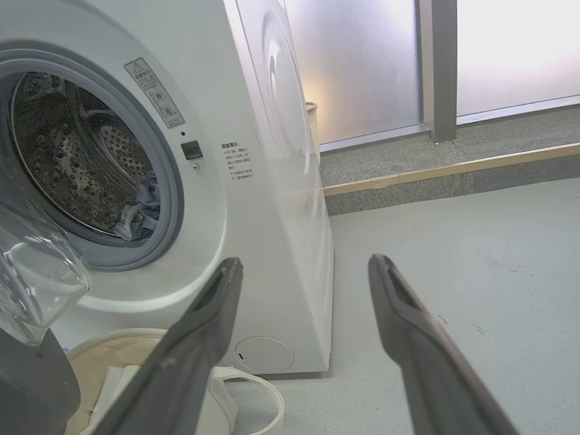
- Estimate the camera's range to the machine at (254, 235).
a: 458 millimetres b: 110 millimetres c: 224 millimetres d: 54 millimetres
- a
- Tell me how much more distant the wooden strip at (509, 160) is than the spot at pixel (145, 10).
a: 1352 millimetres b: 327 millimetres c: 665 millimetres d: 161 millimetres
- c
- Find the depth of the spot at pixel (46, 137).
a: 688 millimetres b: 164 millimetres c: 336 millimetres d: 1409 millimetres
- a
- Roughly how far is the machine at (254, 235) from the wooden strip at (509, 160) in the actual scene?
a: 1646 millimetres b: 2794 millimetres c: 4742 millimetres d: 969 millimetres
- d
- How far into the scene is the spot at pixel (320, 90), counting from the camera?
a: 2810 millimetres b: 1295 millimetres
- b
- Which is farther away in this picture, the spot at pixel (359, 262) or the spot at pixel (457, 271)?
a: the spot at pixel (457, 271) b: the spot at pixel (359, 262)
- b
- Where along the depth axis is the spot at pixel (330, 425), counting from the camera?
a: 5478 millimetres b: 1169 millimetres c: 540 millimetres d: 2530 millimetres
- c
